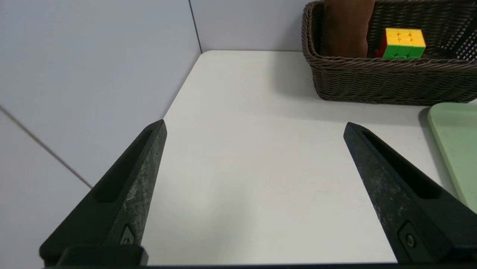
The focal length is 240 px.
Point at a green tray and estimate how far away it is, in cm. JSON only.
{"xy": [451, 117], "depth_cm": 35.9}
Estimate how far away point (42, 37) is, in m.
0.22
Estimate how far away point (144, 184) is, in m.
0.09
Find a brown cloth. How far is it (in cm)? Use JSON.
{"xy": [348, 13], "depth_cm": 37.8}
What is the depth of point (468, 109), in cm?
35.9
